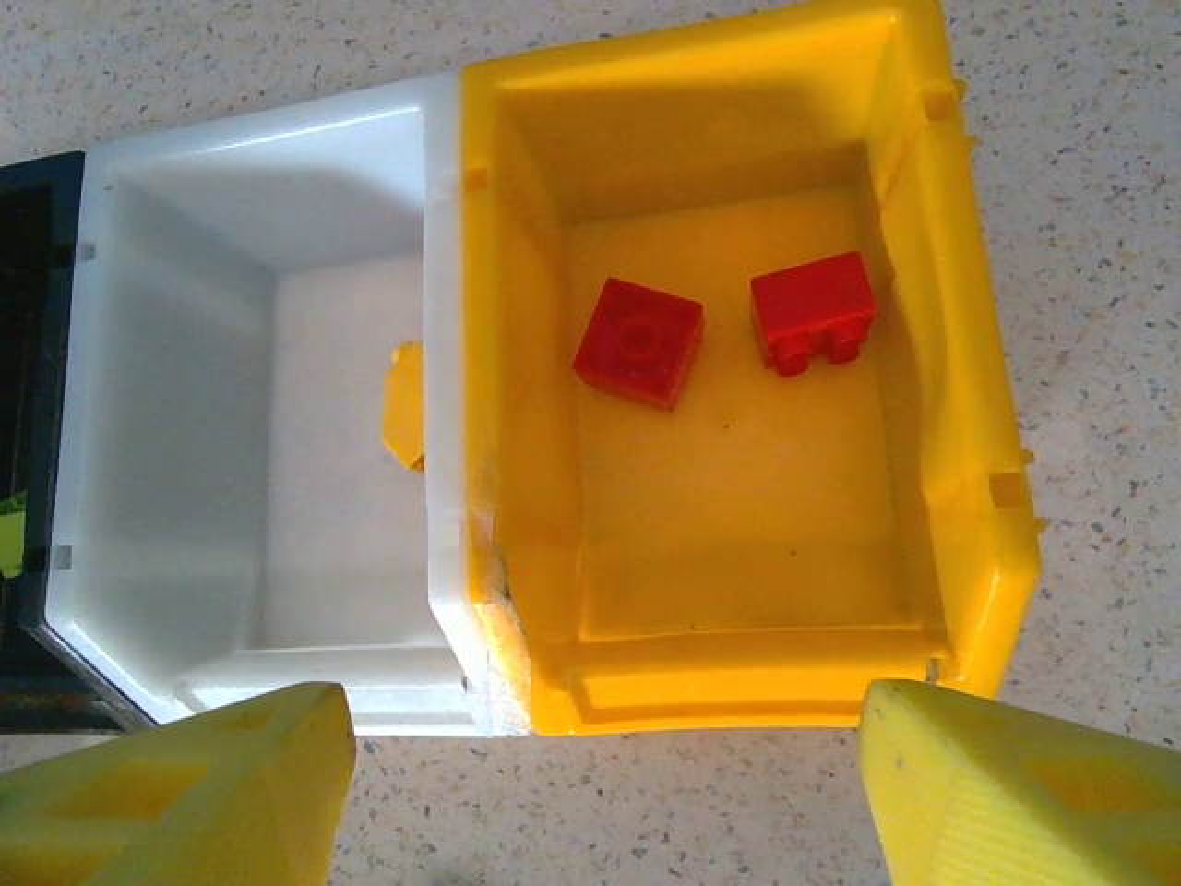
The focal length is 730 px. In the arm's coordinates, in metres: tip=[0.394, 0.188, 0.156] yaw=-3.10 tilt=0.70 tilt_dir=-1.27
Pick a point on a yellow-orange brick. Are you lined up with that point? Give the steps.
Yellow-orange brick: at (403, 407)
Going straight down, the gripper lands at: (682, 663)
Error right in the image ≈ -0.086 m
Error up in the image ≈ 0.077 m
Image right, in the arm's axes = (cos(yaw), sin(yaw)) = (cos(-3.10), sin(-3.10)) = (-0.999, -0.042)
Image up, in the arm's axes = (-sin(yaw), cos(yaw)) = (0.042, -0.999)
Move = error right × image right + error up × image up = -0.086 × (-0.999, -0.042) + 0.077 × (0.042, -0.999) = (0.089, -0.073) m
Goal = tip + move = (0.394, 0.188) + (0.089, -0.073) = (0.483, 0.115) m
Length of the move = √(0.089² + (-0.073)²) = 0.115 m
Lined up (within 0.02 m)? 0.115 ≥ 0.02, so no
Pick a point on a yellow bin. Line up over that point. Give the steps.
Yellow bin: at (967, 464)
Going straight down, the gripper lands at: (682, 663)
Error right in the image ≈ 0.065 m
Error up in the image ≈ 0.042 m
Image right, in the arm's axes = (cos(yaw), sin(yaw)) = (cos(-3.10), sin(-3.10)) = (-0.999, -0.042)
Image up, in the arm's axes = (-sin(yaw), cos(yaw)) = (0.042, -0.999)
Move = error right × image right + error up × image up = 0.065 × (-0.999, -0.042) + 0.042 × (0.042, -0.999) = (-0.063, -0.045) m
Goal = tip + move = (0.394, 0.188) + (-0.063, -0.045) = (0.331, 0.143) m
Length of the move = √((-0.063)² + (-0.045)²) = 0.077 m
Lined up before the move (within 0.02 m)? 0.077 ≥ 0.02, so no
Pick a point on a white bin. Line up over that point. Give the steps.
White bin: at (242, 148)
Going straight down, the gripper lands at: (682, 663)
Error right in the image ≈ -0.119 m
Error up in the image ≈ 0.145 m
Image right, in the arm's axes = (cos(yaw), sin(yaw)) = (cos(-3.10), sin(-3.10)) = (-0.999, -0.042)
Image up, in the arm's axes = (-sin(yaw), cos(yaw)) = (0.042, -0.999)
Move = error right × image right + error up × image up = -0.119 × (-0.999, -0.042) + 0.145 × (0.042, -0.999) = (0.125, -0.140) m
Goal = tip + move = (0.394, 0.188) + (0.125, -0.140) = (0.519, 0.048) m
Length of the move = √(0.125² + (-0.140)²) = 0.188 m
Lined up before the move (within 0.02 m)? 0.188 ≥ 0.02, so no
